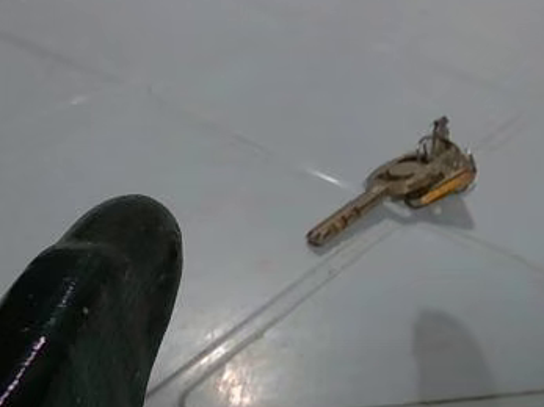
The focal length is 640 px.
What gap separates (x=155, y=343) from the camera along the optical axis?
9.5cm

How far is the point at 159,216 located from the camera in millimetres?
100

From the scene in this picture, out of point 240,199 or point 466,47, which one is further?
point 466,47

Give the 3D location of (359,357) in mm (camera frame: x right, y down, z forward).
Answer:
(20, 35, 144)

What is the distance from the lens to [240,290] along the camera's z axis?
0.515ft

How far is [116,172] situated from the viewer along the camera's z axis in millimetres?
190

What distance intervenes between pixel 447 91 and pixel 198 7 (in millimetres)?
129

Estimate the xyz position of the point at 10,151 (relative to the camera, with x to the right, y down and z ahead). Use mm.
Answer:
(-77, -16, 195)

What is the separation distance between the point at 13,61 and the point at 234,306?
0.473ft

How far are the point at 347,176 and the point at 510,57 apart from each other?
0.152 m

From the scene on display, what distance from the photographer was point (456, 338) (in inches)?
5.92

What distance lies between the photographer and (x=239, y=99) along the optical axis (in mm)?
235

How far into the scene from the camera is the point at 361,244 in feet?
0.575

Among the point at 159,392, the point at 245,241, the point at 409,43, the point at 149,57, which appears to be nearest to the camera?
the point at 159,392

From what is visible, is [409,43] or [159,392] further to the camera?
[409,43]

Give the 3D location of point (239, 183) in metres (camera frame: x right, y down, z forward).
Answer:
(-0.009, -0.006, 0.192)

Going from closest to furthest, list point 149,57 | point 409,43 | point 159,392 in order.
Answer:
point 159,392 → point 149,57 → point 409,43

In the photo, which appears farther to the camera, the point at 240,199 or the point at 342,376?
the point at 240,199

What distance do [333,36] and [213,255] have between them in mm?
166

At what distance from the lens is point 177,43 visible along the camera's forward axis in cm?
27.0

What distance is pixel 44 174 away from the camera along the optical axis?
18.7 centimetres

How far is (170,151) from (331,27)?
14.0 centimetres

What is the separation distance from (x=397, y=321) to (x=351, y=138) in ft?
0.273
